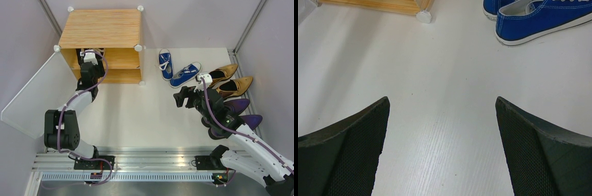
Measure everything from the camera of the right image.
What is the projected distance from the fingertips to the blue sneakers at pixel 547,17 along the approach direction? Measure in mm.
~233 millimetres
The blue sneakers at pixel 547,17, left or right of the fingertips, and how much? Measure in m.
0.193 metres right
